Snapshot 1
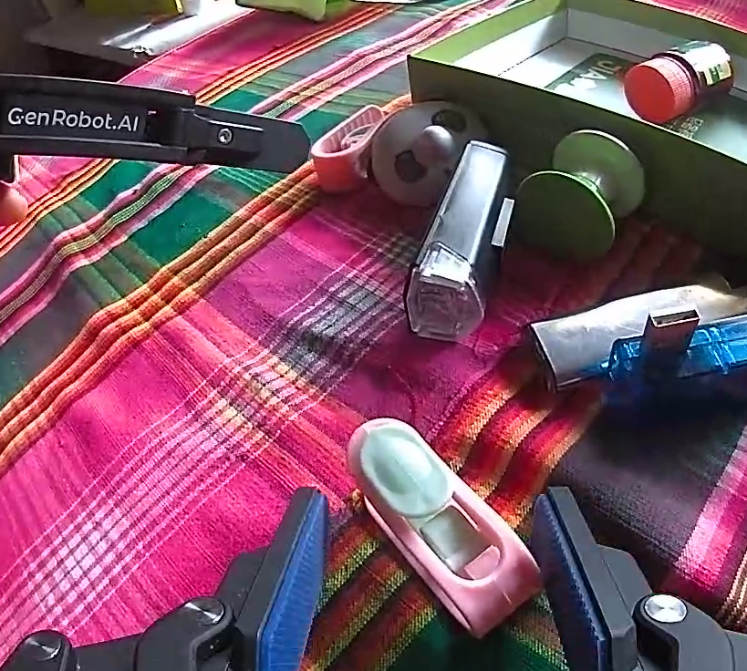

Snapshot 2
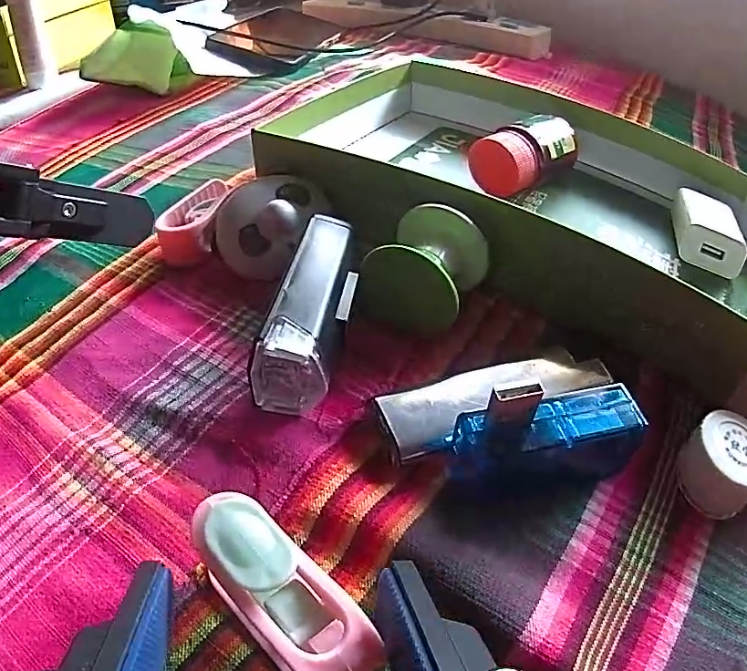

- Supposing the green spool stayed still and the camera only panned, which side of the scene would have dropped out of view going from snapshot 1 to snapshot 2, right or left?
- Left
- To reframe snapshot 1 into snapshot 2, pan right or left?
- Right
